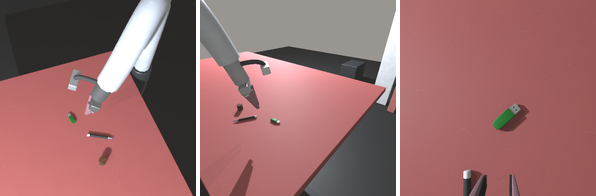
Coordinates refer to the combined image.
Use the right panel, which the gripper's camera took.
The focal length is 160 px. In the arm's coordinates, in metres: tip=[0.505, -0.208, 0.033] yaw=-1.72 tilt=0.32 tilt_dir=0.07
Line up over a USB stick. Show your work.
USB stick: pixel (506, 117)
Going straight down, the gripper lands at: (507, 159)
Error right in the picture ~ -0.001 m
Error up in the picture ~ 0.056 m
Picture right, in the arm's axes = (cos(yaw), sin(yaw)) = (cos(-1.72), sin(-1.72)) = (-0.149, -0.989)
Picture up, in the arm's axes = (-sin(yaw), cos(yaw)) = (0.989, -0.149)
Move = error right * picture right + error up * picture up = -0.001 * (-0.149, -0.989) + 0.056 * (0.989, -0.149) = (0.056, -0.007) m
Goal = tip + move = (0.505, -0.208) + (0.056, -0.007) = (0.561, -0.215) m
Distance to move = sqrt(0.056**2 + (-0.007)**2) = 0.056 m
Lined up already (within 0.02 m)? 0.056 >= 0.02, so no
